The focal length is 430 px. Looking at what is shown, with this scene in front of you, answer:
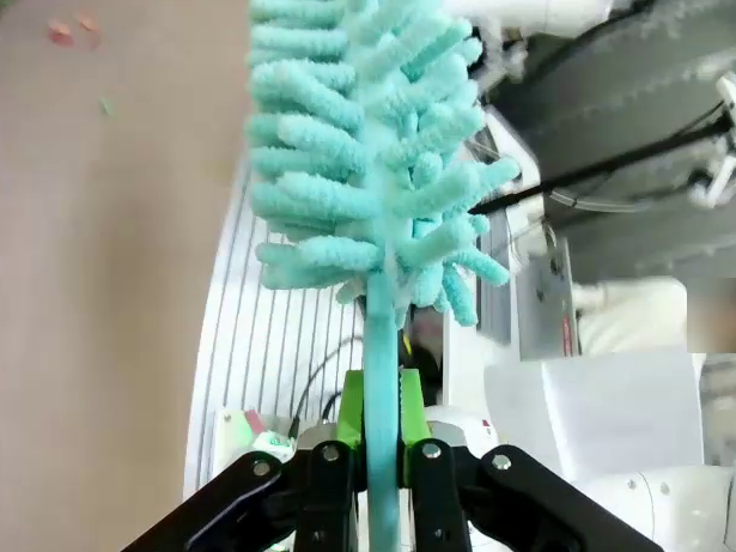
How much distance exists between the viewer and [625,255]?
224.6cm

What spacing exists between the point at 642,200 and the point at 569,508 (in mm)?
1400

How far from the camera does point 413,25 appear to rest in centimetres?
11.4

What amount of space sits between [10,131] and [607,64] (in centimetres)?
359.2

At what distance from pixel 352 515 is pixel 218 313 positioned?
582 millimetres

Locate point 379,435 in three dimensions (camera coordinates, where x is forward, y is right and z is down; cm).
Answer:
(11.4, 0.3, 4.4)

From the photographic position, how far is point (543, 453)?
0.63 metres

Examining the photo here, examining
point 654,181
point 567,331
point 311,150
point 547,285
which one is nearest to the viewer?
point 311,150

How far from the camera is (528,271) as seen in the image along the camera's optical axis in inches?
40.95

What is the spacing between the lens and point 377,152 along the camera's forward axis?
117 mm

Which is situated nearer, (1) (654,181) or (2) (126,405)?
(2) (126,405)

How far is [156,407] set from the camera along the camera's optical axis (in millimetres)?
398

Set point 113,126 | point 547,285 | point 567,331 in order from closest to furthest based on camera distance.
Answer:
1. point 113,126
2. point 567,331
3. point 547,285

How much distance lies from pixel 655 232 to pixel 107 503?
8.757 feet

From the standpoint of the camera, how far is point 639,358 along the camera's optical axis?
0.52 meters

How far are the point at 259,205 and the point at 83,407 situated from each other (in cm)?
36.1

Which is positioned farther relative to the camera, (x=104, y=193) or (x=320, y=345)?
(x=320, y=345)

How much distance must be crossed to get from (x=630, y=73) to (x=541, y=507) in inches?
136.56

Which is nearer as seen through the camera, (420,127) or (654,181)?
(420,127)

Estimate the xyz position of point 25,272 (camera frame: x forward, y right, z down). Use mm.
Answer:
(328, -330, -5)

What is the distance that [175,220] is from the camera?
461 mm

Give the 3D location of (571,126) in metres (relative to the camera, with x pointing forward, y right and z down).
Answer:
(2.903, 1.532, -1.131)

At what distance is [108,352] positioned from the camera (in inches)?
14.80
